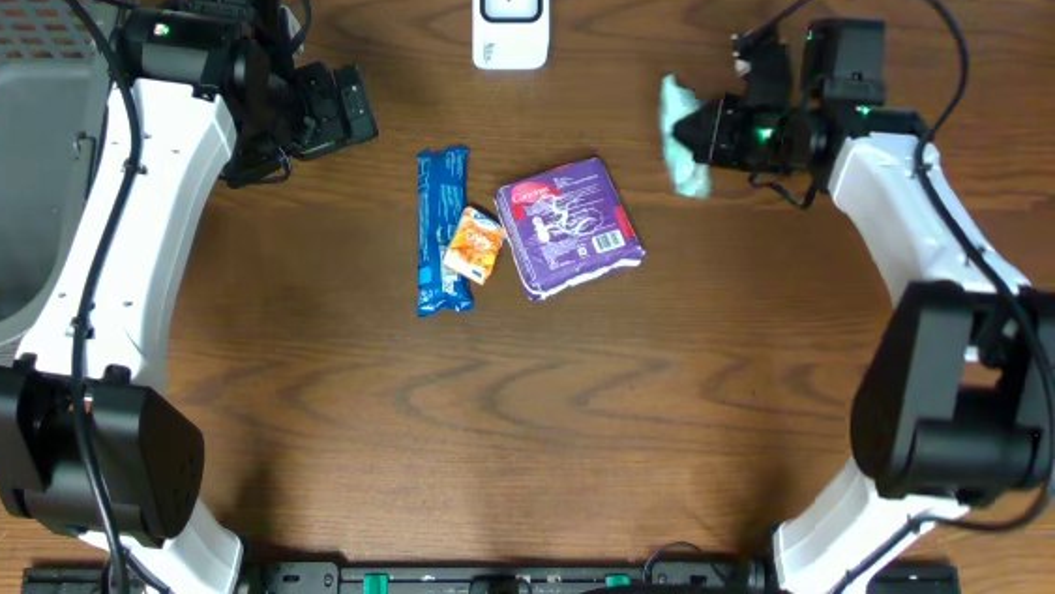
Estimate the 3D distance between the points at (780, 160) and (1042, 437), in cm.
33.9
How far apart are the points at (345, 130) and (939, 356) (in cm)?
44.2
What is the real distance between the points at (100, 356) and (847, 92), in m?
0.59
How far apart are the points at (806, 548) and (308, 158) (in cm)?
49.2
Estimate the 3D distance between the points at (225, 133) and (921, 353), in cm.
41.7
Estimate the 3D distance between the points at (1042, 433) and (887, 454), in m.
0.08
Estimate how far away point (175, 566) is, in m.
0.57
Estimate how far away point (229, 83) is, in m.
0.52
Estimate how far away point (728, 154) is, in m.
0.79
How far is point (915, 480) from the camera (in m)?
0.49
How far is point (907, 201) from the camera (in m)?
0.55
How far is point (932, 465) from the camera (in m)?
0.48
